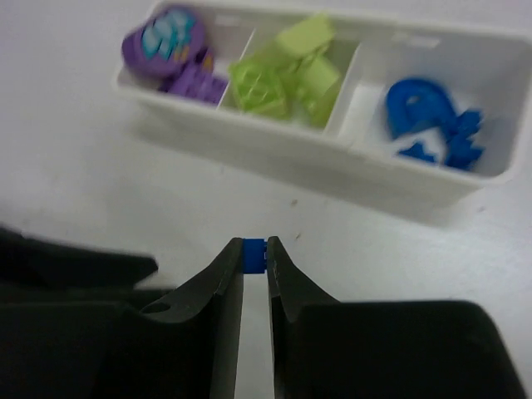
<question>Please check if the fingers are aligned to the white tray seen at column 281, row 131 within 2.8 cm.</question>
<answer>Yes.</answer>
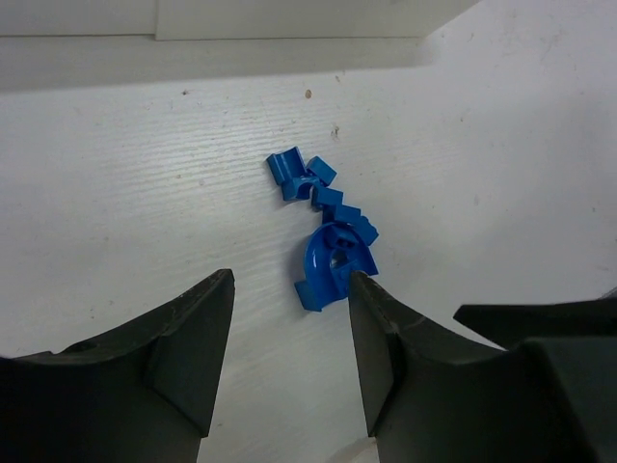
<question>Please check if the fingers are aligned to the blue bricks seen at column 332, row 254 within 5 cm.</question>
<answer>Yes.</answer>
